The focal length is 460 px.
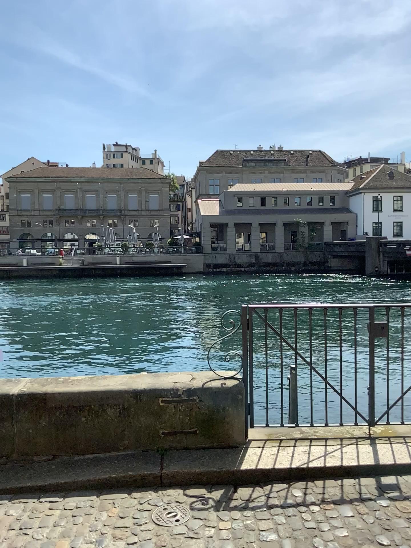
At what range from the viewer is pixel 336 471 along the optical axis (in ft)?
10.0

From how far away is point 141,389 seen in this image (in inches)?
135

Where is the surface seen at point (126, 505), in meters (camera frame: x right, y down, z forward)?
(-0.49, 1.42, 2.79)

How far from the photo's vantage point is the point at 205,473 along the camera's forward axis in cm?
307

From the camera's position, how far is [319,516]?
8.53 feet

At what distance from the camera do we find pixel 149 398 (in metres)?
3.42

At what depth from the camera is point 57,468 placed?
3203mm

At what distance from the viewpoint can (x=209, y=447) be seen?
11.2 feet

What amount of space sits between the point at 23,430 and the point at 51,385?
0.37 m

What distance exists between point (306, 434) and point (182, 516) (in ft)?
4.40

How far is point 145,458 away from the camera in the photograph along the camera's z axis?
3281 millimetres

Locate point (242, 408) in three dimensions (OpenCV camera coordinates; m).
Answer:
(0.27, 1.04, 3.47)

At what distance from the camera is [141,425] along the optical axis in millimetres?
3412

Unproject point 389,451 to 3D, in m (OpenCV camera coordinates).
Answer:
(1.29, 1.27, 3.22)
